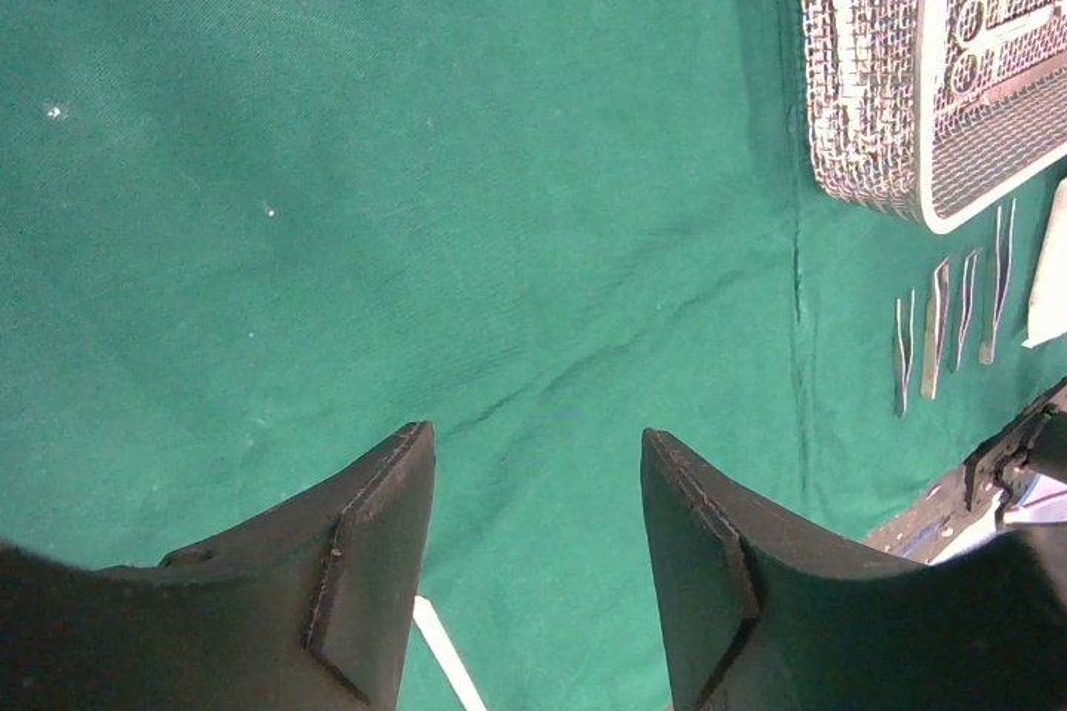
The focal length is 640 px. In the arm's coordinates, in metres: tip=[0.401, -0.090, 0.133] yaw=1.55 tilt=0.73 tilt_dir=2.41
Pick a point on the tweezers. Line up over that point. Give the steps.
Tweezers: pixel (940, 289)
Going straight down, the gripper lands at: (385, 319)
Offset right in the picture: about 0.388 m
Offset up in the picture: about -0.034 m (measured in the arm's xy plane; from this camera angle, the point appears above the landing spot)
Picture right, in the arm's axes = (cos(yaw), sin(yaw)) = (cos(1.55), sin(1.55)) = (0.021, 1.000)
Picture up, in the arm's axes = (-sin(yaw), cos(yaw)) = (-1.000, 0.021)
Move = offset right * picture right + offset up * picture up = 0.388 * (0.021, 1.000) + (-0.034) * (-1.000, 0.021) = (0.042, 0.387) m
Target = tip + move = (0.401, -0.090) + (0.042, 0.387) = (0.443, 0.297) m
Distance to move = sqrt(0.042^2 + 0.387^2) = 0.389 m
Lined up to begin with (within 0.02 m)? 0.389 >= 0.02, so no
